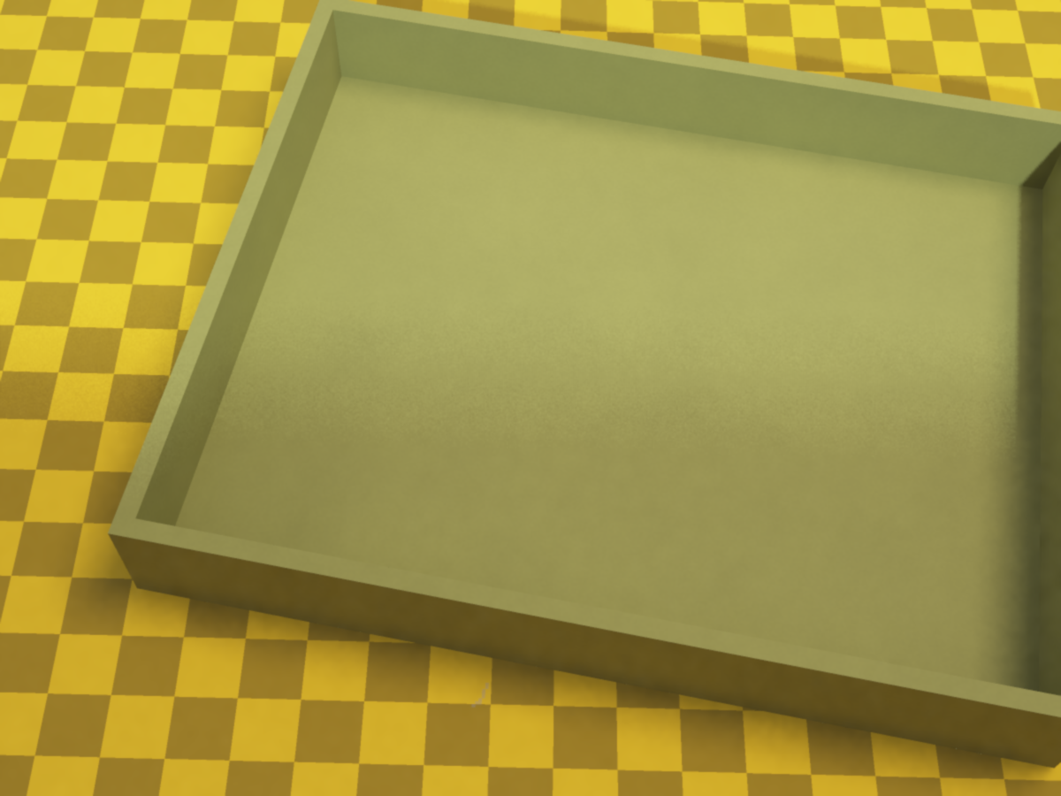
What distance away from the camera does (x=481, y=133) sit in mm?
353

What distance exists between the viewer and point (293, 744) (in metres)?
0.27

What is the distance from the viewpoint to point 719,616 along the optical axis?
286 millimetres

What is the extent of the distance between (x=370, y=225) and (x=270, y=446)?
0.209ft

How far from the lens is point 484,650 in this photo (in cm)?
28.1

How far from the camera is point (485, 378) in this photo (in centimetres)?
31.5

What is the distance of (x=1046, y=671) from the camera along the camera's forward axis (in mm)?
276

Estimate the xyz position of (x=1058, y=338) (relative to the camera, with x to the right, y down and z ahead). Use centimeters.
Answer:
(11.6, -1.3, 30.9)

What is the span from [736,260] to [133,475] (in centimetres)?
14.8

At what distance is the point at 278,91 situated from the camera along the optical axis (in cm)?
36.3

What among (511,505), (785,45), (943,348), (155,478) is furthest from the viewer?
(785,45)

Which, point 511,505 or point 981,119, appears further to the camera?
point 981,119

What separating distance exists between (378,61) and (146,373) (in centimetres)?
10.0

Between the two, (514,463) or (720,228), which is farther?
(720,228)

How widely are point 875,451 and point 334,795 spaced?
0.14 metres

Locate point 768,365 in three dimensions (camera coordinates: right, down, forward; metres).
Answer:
(0.054, -0.007, 0.318)

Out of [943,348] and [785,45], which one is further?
[785,45]

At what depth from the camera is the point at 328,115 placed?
1.165 feet

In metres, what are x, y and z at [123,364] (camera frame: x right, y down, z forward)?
(-0.092, -0.008, 0.318)

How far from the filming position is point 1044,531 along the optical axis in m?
0.29

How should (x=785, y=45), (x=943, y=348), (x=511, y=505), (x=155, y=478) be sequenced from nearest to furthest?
1. (x=155, y=478)
2. (x=511, y=505)
3. (x=943, y=348)
4. (x=785, y=45)

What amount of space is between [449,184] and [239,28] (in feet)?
0.26

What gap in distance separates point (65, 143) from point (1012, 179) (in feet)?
0.77
